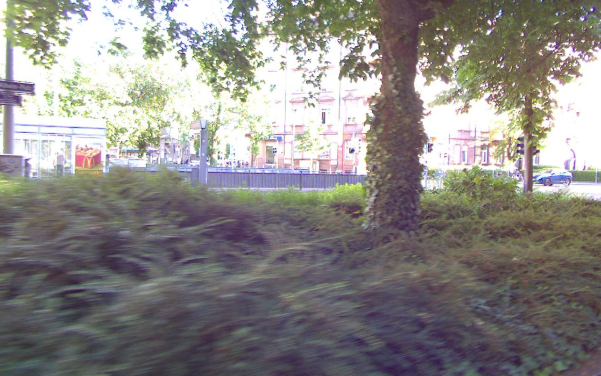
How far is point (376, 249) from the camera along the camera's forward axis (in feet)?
17.9

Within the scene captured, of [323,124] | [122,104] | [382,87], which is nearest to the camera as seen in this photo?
[382,87]

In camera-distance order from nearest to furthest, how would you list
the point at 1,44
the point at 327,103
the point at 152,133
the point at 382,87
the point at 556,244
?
the point at 556,244
the point at 382,87
the point at 1,44
the point at 152,133
the point at 327,103

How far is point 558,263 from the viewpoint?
14.9 feet

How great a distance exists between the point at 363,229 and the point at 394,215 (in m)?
0.42

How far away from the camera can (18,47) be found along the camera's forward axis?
7.08 m

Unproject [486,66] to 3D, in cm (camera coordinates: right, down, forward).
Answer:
(445, -283, 1157)

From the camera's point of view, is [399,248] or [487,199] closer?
[399,248]

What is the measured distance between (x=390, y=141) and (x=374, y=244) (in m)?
1.42

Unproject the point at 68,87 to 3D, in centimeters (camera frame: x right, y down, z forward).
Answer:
(-2039, -847, 3837)

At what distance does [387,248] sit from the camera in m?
5.05

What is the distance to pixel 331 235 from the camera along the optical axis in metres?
5.69

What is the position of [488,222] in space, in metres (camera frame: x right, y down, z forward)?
(2.80, 0.49, 7.30)

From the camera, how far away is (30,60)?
688 centimetres

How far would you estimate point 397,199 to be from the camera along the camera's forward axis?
5.96 metres

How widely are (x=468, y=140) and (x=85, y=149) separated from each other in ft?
156

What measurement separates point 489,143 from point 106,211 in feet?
197

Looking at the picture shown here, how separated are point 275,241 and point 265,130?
46.3 meters

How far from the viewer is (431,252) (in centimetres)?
512

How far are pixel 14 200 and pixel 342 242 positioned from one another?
3.62m

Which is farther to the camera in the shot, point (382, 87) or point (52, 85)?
point (52, 85)

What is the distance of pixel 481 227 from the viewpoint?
698 cm

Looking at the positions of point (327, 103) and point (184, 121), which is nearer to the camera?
point (184, 121)
